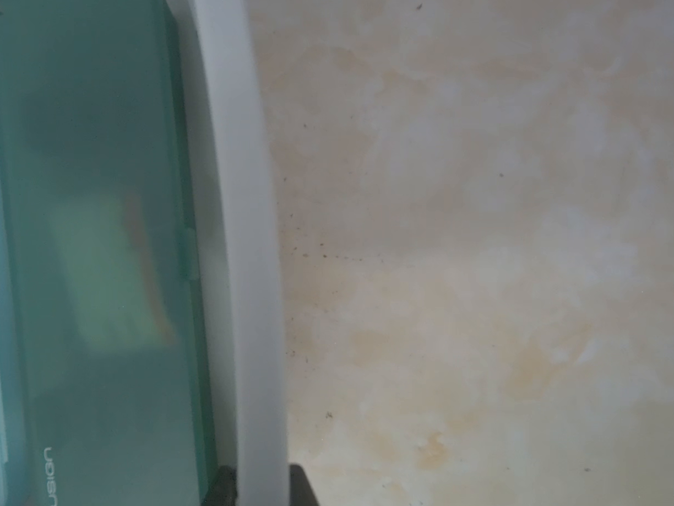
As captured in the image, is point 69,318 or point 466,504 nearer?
point 69,318

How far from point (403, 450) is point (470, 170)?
116 millimetres

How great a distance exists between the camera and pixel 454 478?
0.566 ft

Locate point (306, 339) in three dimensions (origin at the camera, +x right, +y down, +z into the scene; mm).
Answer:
(-15, 37, 167)

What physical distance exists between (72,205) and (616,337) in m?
0.222

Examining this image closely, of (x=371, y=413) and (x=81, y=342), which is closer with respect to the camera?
(x=81, y=342)

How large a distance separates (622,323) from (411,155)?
0.349 ft

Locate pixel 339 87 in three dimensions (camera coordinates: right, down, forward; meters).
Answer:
(-0.001, -0.068, 0.169)

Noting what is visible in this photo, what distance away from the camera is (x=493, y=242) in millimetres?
174

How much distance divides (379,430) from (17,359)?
152 millimetres

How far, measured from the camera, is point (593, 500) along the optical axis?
17.8cm

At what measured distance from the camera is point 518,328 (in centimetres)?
17.5

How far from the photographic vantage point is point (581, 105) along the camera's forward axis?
0.583 ft

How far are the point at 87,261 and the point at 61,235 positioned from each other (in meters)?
0.013

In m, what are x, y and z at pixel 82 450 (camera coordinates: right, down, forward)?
(-0.093, 0.068, 0.118)

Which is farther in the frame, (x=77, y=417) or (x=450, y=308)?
(x=450, y=308)

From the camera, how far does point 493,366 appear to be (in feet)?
0.572

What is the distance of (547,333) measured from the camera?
0.579ft

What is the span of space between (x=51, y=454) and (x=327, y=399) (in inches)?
4.40

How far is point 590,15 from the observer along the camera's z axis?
17.8 centimetres

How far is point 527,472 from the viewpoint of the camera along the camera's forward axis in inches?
6.92
